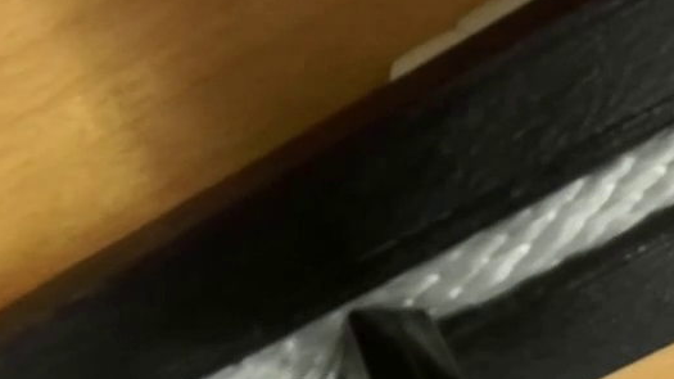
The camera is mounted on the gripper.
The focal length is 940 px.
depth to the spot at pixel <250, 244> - 164 mm
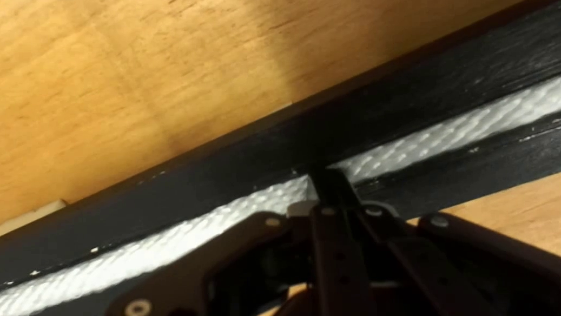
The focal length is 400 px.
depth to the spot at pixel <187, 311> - 86 mm
